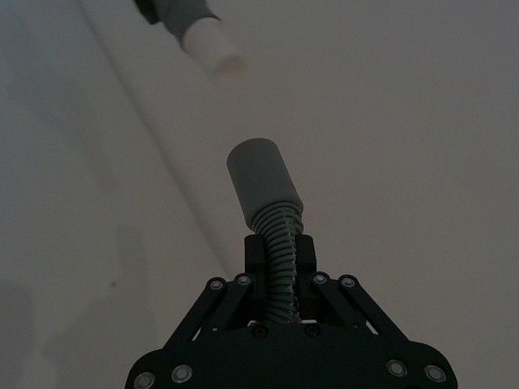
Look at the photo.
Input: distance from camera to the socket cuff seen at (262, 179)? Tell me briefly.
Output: 17.5 cm, roughly.
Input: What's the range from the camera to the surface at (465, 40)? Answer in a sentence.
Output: Its depth is about 49.6 cm.
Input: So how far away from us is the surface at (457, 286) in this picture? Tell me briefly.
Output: About 37.3 cm.
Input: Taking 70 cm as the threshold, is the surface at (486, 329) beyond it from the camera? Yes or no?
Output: No
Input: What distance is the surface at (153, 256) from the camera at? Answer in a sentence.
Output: It's roughly 35.9 cm from the lens.
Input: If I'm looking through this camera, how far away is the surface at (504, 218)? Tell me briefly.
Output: 39.2 cm, roughly.
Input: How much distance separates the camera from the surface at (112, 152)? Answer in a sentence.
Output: The camera is 40.4 cm from the surface at (112, 152).
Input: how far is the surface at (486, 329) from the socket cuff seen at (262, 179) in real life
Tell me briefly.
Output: Around 31.9 cm, point to point.
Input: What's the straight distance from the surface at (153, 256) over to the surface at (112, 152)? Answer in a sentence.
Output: It's about 12.8 cm.
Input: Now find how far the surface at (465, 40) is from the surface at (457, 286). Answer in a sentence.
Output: That's roughly 33.2 cm.
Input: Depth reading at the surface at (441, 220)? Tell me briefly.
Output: Approximately 39.7 cm.
